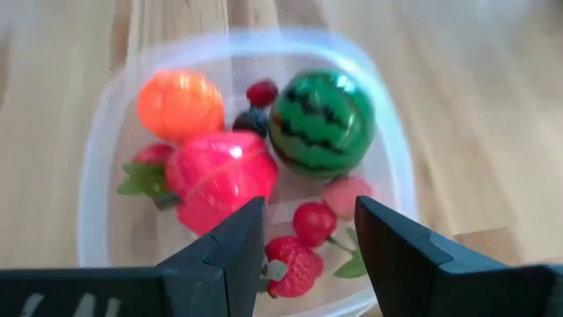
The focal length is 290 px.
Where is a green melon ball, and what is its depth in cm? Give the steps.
Position in the image: (321, 123)
Edges: (285, 88), (361, 159)
Span in the image = √((361 − 285)² + (159 − 88)²) = 104 px
Actual span ≈ 5.4 cm
Depth = focal length × actual span ÷ span in the image = 290 × 5.4 ÷ 104 = 15.1 cm
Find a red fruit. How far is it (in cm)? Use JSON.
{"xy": [220, 176], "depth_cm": 13.8}
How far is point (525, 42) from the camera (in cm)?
23.9
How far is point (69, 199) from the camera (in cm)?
19.1
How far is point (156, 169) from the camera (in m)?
0.155
